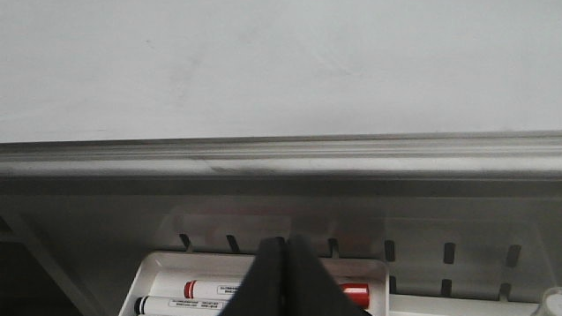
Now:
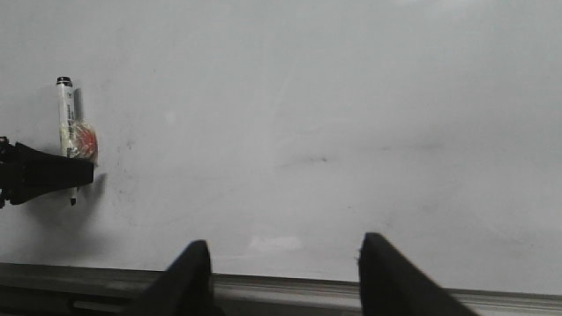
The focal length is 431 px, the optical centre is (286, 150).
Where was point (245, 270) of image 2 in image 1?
[4, 136]
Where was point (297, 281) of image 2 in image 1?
[73, 144]
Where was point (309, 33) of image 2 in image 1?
out of view
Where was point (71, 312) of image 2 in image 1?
out of view
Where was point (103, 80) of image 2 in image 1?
out of view
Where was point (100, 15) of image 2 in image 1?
out of view
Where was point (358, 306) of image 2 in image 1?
[147, 167]
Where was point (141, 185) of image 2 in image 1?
out of view
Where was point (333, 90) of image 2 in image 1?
out of view
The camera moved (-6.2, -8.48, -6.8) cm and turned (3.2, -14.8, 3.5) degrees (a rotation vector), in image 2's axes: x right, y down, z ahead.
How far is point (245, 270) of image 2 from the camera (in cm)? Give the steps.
Same point in image 1: (4, 136)
Lens distortion: small
Corrected for the turn = (4, 136) rotated by (-3.2, 14.8, -3.5) degrees = (143, 172)
Disparity in x = 143 - 245 = -102 px
Pixels from centre = 143 - 286 = -143 px
Depth = (focal length * move right - pixels from centre * move ahead) / disparity = (431 * (-6.2) - (-143) * (-6.8)) / (-102) = (-2672.2 - 972.4) / (-102) = -3644.6 / (-102) = 35.7 cm
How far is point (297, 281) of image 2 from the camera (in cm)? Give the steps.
Same point in image 1: (73, 144)
Lens distortion: small
Corrected for the turn = (73, 144) rotated by (-3.2, 14.8, -3.5) degrees = (199, 176)
Disparity in y = 176 - 281 = -105 px
Pixels from centre = 176 - 150 = 26 px
Depth = (focal length * move down - pixels from centre * move ahead) / disparity = (431 * (-8.48) - 26 * (-6.8)) / (-105) = (-3654.88 - (-176.8)) / (-105) = -3478.08 / (-105) = 33.1 cm
